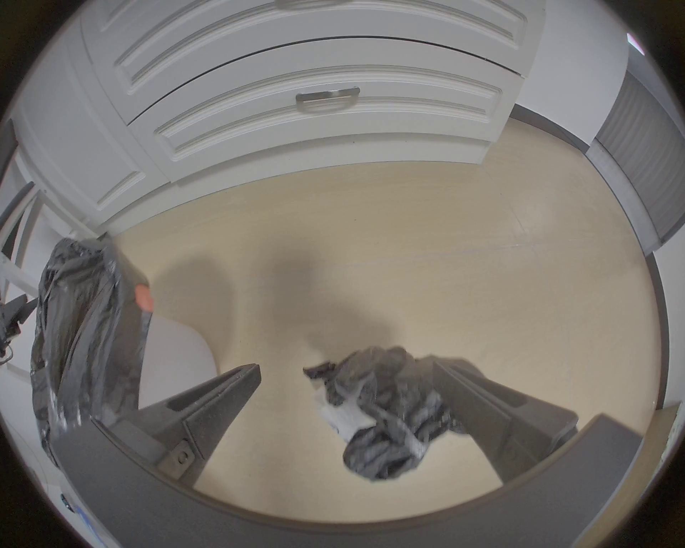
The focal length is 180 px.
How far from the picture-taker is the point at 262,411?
0.22 metres

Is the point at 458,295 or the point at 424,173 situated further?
the point at 424,173

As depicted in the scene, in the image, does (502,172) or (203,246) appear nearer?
(203,246)

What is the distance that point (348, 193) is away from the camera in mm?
359

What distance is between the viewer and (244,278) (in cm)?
30.4

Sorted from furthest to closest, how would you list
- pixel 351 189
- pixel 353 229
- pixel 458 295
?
1. pixel 351 189
2. pixel 353 229
3. pixel 458 295

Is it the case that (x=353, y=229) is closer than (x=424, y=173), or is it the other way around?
(x=353, y=229)

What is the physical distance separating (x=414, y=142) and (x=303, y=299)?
399 mm

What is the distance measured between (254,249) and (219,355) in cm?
19.7

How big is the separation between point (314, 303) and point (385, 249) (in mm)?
146

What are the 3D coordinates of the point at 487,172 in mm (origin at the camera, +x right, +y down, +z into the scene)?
(393, -278, 383)

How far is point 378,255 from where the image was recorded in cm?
30.0

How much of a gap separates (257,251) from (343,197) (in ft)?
0.65

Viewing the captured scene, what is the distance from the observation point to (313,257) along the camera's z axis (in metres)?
0.31

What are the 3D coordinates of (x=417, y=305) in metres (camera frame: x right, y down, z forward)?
(0.112, 0.046, 0.264)

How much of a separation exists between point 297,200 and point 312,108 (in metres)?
0.18

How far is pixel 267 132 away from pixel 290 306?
0.33 meters

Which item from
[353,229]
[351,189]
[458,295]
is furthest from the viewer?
[351,189]

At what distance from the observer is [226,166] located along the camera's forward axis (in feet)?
1.11

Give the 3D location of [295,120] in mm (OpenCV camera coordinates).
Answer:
(-86, -283, 273)

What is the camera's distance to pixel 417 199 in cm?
34.5

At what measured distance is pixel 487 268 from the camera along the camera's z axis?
0.912ft

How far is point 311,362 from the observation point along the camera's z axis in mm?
243
